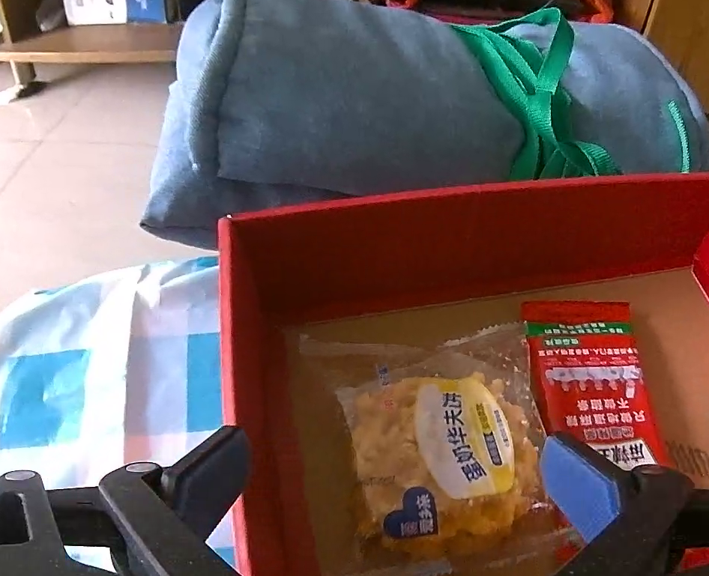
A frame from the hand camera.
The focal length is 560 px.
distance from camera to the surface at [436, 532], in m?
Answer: It's roughly 0.18 m from the lens.
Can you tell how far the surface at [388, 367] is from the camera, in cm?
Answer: 24 cm.
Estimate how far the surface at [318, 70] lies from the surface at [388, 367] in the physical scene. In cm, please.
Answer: About 16 cm.
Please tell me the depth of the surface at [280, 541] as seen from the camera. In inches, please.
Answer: Roughly 8 in from the viewpoint.
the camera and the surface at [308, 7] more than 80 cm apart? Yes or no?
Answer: no
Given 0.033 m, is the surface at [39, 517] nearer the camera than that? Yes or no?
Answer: no
